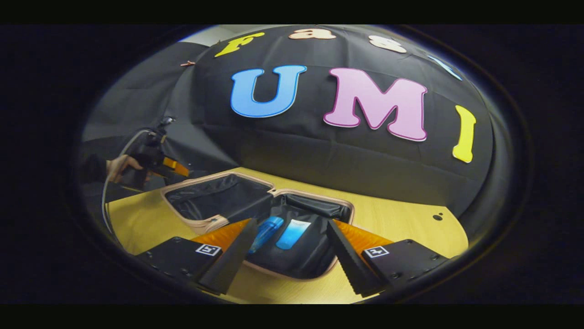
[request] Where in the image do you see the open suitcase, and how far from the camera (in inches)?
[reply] (315, 197), 14.9 inches
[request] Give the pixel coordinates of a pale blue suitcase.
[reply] no pale blue suitcase in view
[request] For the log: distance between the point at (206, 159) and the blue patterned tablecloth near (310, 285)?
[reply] not visible
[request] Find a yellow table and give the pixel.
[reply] (401, 219)
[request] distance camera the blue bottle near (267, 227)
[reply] about 11.2 inches
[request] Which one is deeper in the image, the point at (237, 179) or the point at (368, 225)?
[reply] the point at (237, 179)
